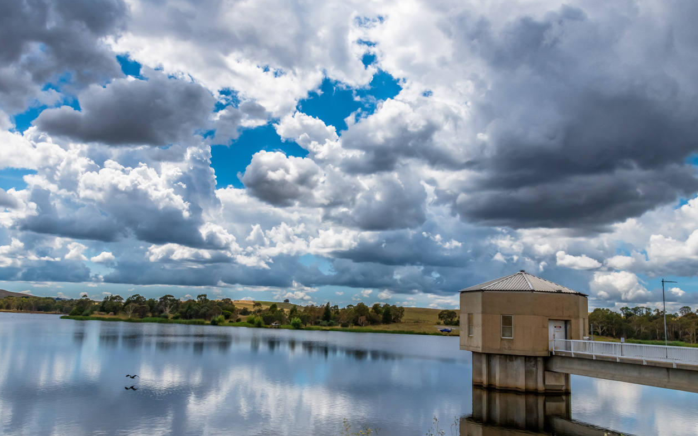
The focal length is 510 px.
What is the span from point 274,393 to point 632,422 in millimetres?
22736

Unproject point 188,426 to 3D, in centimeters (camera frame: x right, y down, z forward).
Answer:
(-809, 1048, 2507)

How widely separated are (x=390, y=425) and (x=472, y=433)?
4234 mm

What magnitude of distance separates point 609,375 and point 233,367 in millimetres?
33744

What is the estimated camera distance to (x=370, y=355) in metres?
74.9

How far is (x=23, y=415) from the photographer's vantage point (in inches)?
1009

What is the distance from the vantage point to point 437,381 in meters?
48.2

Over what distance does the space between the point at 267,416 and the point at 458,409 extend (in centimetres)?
1281

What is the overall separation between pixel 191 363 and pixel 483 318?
1220 inches

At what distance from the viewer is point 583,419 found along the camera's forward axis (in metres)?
32.2

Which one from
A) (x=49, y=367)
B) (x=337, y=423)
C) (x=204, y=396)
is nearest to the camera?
(x=337, y=423)

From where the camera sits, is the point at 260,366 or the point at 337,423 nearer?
the point at 337,423

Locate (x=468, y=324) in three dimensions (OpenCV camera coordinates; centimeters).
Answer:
(938, 843, 4047)

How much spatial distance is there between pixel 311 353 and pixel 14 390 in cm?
4485

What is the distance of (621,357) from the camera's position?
101ft

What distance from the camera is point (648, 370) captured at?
2937cm

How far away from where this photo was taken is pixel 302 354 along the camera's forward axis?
7066 cm

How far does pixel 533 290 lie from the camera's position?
37681mm

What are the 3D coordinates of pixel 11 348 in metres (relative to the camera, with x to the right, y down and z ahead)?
(-39.85, 15.46, 57.91)

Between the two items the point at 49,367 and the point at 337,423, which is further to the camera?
the point at 49,367

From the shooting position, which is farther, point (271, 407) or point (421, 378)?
point (421, 378)

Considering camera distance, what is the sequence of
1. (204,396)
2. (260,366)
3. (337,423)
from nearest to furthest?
(337,423) < (204,396) < (260,366)

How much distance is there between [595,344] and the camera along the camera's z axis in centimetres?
3346
